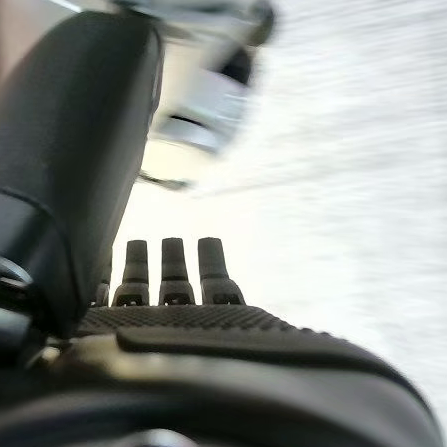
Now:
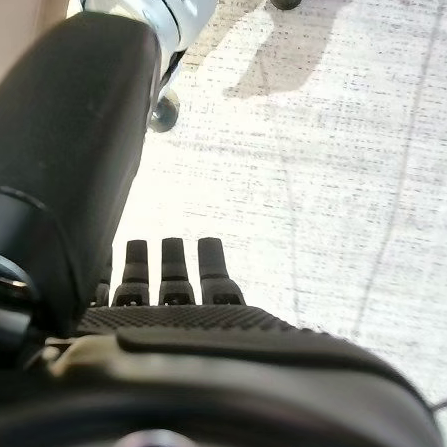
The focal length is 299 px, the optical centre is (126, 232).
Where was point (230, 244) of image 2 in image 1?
[279, 274]
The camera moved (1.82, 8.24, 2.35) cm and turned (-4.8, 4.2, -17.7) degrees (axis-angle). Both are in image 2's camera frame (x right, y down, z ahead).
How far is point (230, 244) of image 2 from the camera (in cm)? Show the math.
In image 1: (279, 274)
Lens distortion: small
Corrected for the turn = (279, 274) rotated by (4.8, -4.2, 17.7) degrees = (236, 287)
Parallax in y = 287 - 244 = 43 px
Pixels from centre = 287 - 232 = 55 px
Depth = (focal length * move down - pixels from centre * move ahead) / parallax = (299 * 8.24 - 55 * 2.35) / 43 = (2463.76 - 129.25) / 43 = 2334.51 / 43 = 54.3 cm
